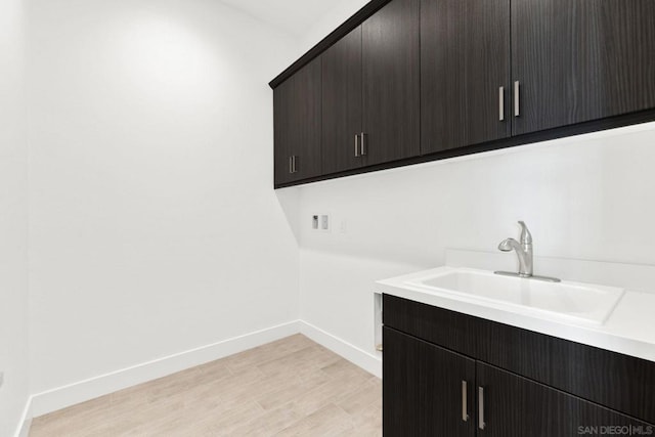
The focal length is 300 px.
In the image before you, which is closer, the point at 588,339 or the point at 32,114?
the point at 588,339

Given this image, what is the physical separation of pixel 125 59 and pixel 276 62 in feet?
3.97

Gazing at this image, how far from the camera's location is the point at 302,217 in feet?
9.53

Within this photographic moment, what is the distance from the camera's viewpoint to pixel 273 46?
8.95 feet

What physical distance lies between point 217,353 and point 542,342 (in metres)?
2.28

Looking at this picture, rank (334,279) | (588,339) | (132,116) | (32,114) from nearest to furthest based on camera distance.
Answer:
(588,339), (32,114), (132,116), (334,279)

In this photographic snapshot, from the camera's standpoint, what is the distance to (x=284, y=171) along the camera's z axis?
260 cm

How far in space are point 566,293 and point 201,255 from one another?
7.42 ft

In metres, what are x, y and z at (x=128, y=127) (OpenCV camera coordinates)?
(-1.35, -0.62, 2.04)

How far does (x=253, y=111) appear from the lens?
2621 millimetres

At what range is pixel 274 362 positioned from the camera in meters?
2.34

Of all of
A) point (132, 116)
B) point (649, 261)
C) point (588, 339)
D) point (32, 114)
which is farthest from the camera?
point (132, 116)

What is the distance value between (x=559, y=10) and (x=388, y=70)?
76cm

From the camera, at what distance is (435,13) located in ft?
4.51

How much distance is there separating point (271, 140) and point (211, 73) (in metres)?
0.70

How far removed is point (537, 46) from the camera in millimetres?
1059

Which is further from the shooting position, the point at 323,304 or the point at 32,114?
the point at 323,304

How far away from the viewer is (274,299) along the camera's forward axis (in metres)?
2.77

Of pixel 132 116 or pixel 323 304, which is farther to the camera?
pixel 323 304

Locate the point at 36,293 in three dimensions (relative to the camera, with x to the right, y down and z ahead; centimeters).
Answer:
(-169, 43, 175)

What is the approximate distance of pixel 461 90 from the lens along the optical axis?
1.28 metres

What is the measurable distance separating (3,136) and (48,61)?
0.78 metres

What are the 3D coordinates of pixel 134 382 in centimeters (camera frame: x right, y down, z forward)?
(-132, 112, 206)
